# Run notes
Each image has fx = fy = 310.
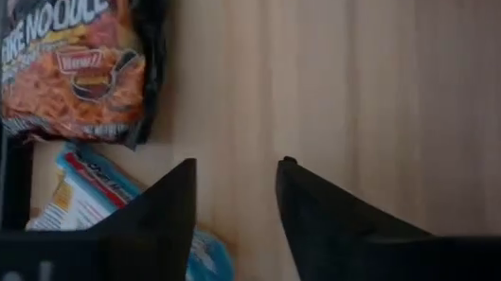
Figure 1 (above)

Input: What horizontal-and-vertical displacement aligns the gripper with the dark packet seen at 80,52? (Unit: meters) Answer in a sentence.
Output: Slide 0.082m left and 0.034m up.
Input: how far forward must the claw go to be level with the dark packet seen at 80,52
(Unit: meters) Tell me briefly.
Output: Around 0.068m forward.
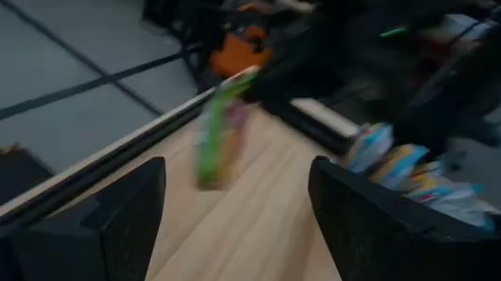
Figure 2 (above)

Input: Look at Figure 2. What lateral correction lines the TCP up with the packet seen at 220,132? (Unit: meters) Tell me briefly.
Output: 0.006m left to line up with the packet seen at 220,132.
